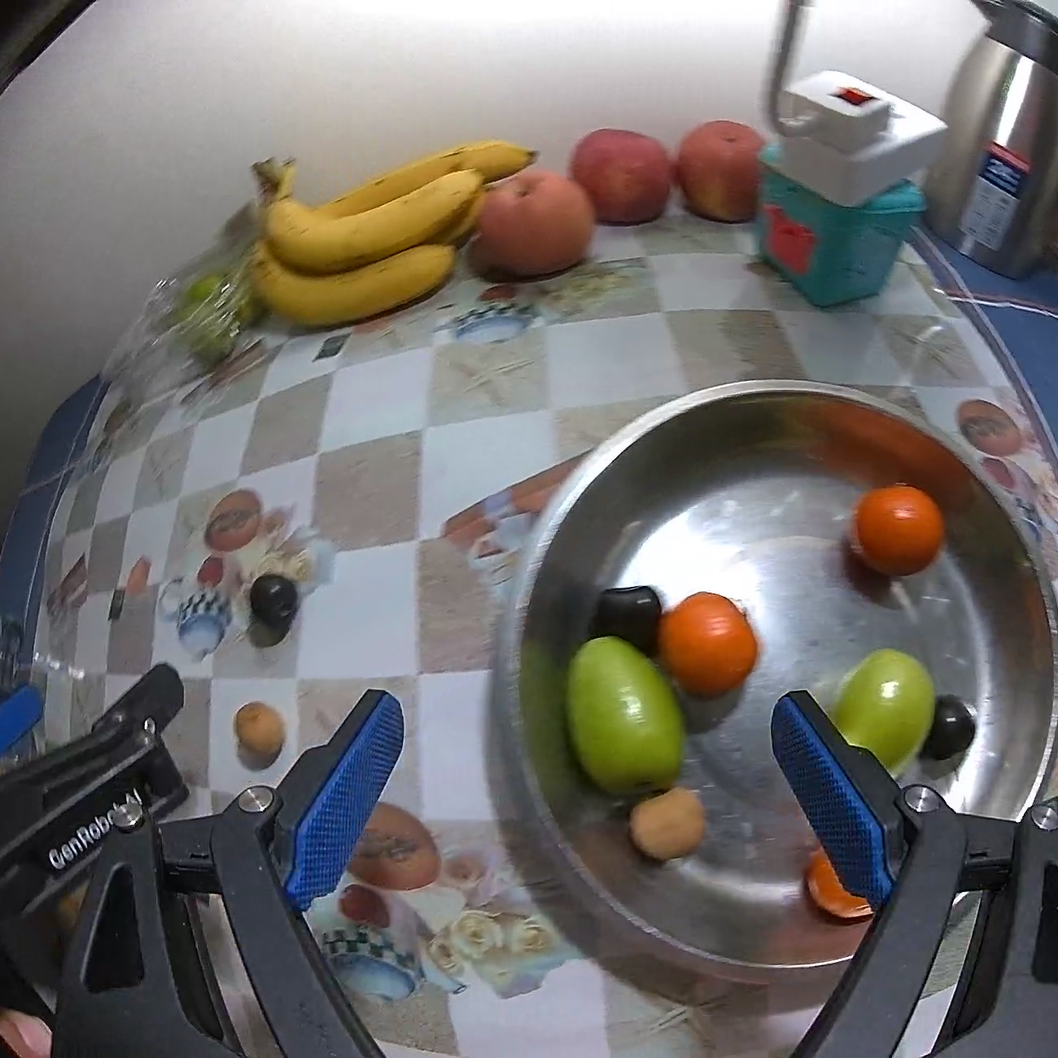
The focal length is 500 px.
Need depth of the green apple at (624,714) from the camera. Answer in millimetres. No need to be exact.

154 mm

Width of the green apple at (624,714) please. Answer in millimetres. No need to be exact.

37 mm

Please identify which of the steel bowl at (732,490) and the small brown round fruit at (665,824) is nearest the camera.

the small brown round fruit

